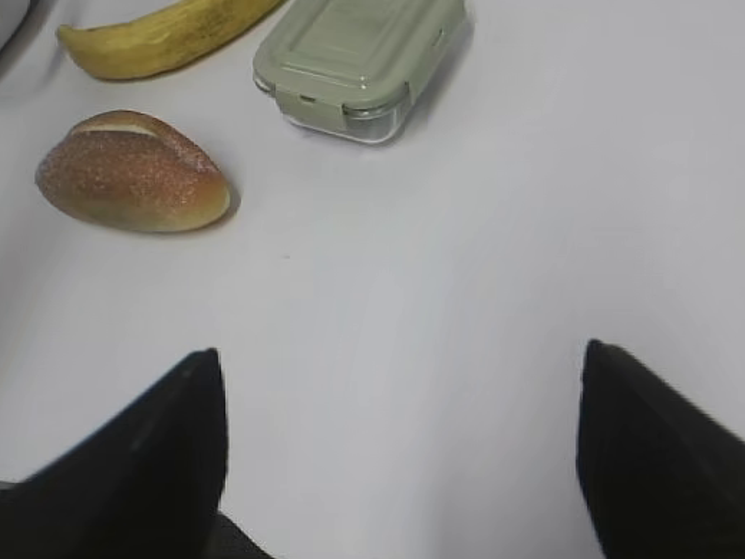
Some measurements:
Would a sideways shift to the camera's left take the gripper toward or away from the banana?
Toward
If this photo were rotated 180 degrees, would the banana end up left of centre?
No
